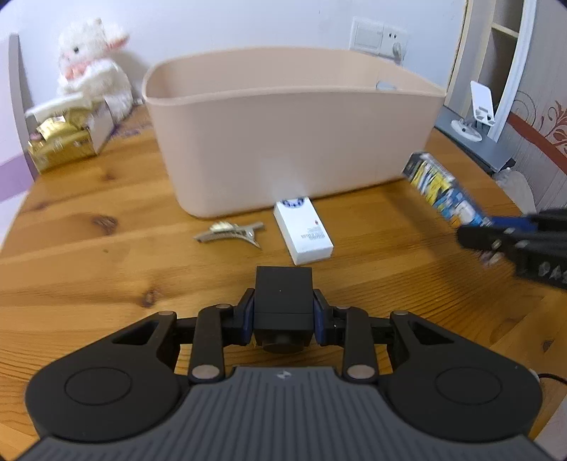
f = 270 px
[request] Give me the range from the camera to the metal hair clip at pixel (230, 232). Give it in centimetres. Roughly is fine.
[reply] 21 cm
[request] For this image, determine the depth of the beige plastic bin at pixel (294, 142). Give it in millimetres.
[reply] 190 mm
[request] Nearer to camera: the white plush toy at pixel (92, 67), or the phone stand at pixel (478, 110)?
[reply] the white plush toy
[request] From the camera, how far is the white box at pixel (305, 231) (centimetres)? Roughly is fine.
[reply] 22 cm
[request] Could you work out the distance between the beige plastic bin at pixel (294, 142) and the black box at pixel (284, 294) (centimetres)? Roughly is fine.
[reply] 12 cm
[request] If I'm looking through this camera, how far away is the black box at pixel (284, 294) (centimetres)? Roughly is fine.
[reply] 13 cm
